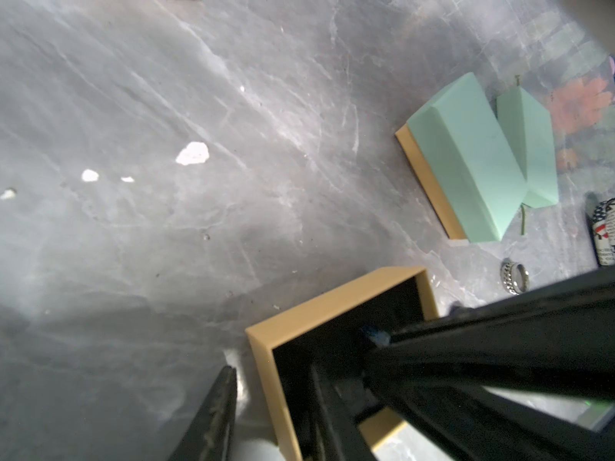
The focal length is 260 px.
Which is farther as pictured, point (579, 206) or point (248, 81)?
point (579, 206)

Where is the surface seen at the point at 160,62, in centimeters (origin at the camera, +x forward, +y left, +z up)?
(9.6, 5.8, 6.2)

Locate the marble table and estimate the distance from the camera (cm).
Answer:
[119, 119], 8.6 cm

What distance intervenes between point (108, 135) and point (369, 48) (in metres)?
0.151

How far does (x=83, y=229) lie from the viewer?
0.251 ft

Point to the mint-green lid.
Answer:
(471, 159)

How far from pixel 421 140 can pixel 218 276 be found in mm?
129

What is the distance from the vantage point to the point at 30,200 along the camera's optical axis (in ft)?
0.230

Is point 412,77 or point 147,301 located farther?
point 412,77

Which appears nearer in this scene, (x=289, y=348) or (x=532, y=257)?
(x=289, y=348)

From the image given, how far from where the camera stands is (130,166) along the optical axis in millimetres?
86

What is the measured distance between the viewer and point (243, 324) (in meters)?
0.101

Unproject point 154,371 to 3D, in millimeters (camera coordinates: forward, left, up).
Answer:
(82, 52, -45)

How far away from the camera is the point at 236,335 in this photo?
3.88 inches

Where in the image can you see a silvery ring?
(514, 276)

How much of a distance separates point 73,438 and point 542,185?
30.7 centimetres

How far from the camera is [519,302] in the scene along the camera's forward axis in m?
0.072

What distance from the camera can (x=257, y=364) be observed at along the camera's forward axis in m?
0.098

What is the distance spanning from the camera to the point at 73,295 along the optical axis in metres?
0.073
